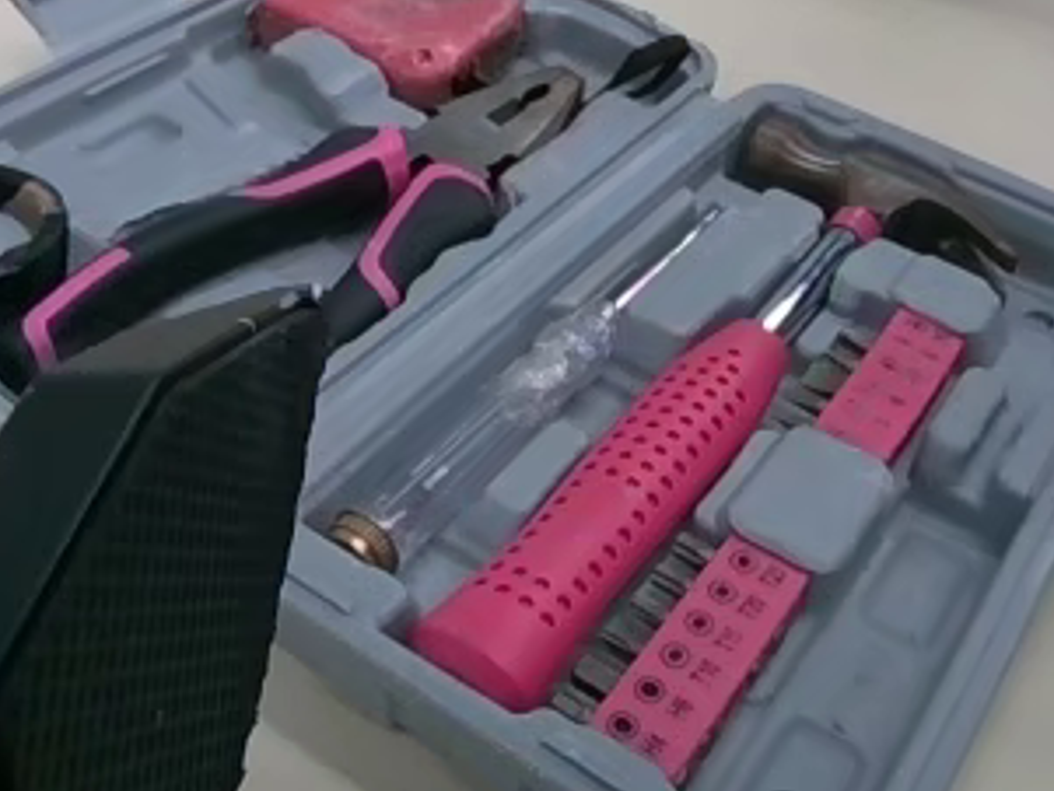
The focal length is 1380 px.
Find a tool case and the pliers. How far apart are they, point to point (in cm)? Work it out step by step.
Tool case: pixel (162, 103), depth ≈ 32.5 cm
Pliers: pixel (418, 180), depth ≈ 30.3 cm
Offset in the image plane ≈ 6.7 cm
Depth offset = 32.5 - 30.3 = 2.2 cm
Distance = √(offset in the image plane² + depth offset²) = √(6.7² + 2.2²) = 7.1 cm
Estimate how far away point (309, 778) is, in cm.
21.0
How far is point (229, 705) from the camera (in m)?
0.083
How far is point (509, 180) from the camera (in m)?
0.314
